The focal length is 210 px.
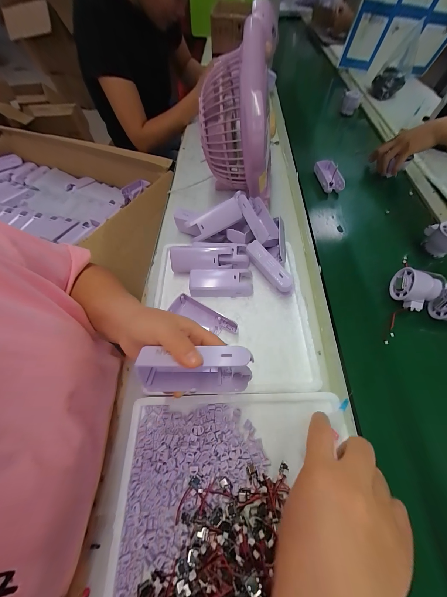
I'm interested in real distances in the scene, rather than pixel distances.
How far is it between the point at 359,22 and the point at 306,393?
5.051 ft

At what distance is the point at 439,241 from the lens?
16.57 inches

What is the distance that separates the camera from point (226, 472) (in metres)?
0.239

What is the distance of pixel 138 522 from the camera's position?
226 millimetres

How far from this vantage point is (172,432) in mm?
265

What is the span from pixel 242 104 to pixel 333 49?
4.075 ft

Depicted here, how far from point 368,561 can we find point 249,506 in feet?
0.475

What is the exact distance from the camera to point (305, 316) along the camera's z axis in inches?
13.30

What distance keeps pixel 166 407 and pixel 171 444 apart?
0.042m

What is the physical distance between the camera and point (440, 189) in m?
0.519

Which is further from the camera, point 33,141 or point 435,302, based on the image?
point 33,141

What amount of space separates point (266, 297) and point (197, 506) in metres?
0.290

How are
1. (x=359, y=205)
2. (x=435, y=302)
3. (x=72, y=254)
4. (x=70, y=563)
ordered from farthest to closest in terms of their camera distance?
(x=359, y=205) > (x=435, y=302) > (x=72, y=254) > (x=70, y=563)

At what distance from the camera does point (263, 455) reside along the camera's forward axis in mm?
254

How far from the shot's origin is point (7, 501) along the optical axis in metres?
0.143

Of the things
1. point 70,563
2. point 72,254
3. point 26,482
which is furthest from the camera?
point 72,254

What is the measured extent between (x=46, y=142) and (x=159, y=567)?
100.6 centimetres

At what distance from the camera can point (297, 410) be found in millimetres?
280

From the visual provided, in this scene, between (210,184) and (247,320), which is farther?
(210,184)

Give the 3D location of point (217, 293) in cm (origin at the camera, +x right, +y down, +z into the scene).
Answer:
(-1.1, -0.8, 35.9)

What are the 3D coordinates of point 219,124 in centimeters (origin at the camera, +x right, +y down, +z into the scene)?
(-0.7, -29.6, 35.6)

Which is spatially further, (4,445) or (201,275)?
(201,275)

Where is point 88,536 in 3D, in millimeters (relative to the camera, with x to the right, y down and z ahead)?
(-153, 270, 237)
